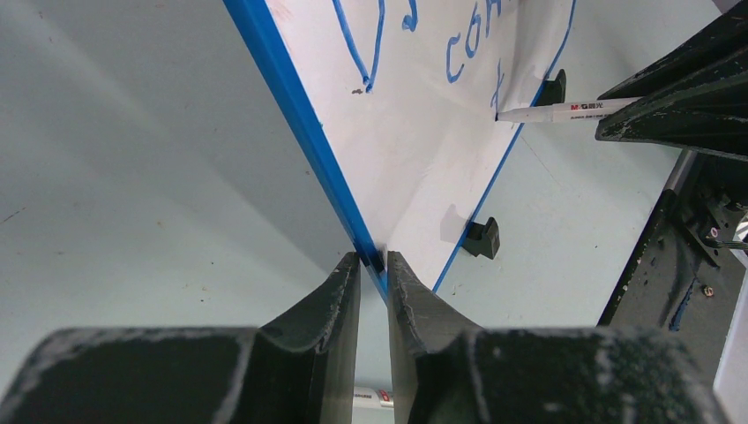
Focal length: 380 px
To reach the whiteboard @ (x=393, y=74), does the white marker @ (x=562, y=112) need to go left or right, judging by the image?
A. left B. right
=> A
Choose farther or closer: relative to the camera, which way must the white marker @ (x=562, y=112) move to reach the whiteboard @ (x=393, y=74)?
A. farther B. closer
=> B
